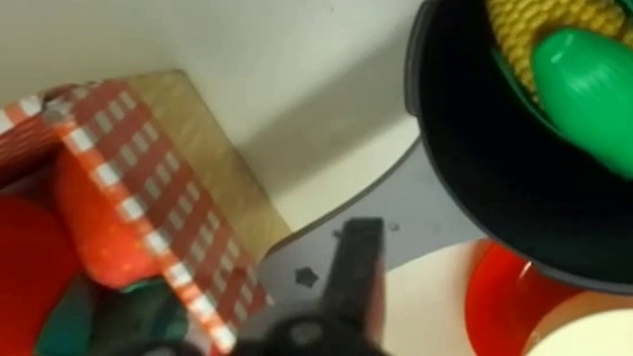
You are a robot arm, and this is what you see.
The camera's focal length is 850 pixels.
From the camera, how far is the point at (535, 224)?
That's 9.4 inches.
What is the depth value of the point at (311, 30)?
11.7 inches or so.
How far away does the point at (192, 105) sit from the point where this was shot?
Depth: 11.8 inches.
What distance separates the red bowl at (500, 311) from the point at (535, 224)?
I'd say 3.3 inches.
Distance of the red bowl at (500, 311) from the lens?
12.4 inches from the camera.
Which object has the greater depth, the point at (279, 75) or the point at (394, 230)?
Looks like the point at (279, 75).
